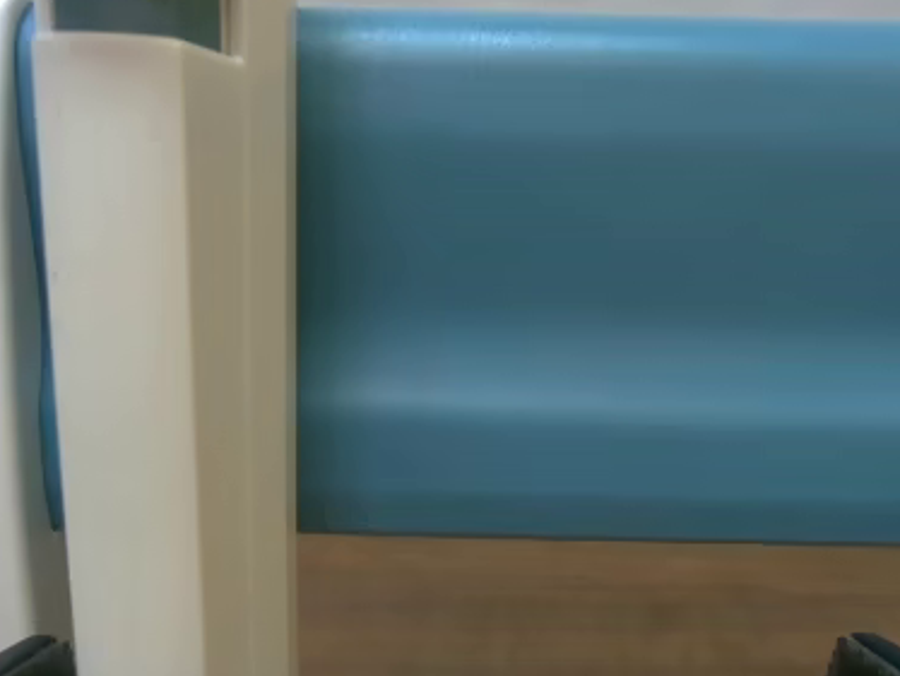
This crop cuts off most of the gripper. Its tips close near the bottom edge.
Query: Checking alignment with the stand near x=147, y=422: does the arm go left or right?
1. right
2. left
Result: 2.
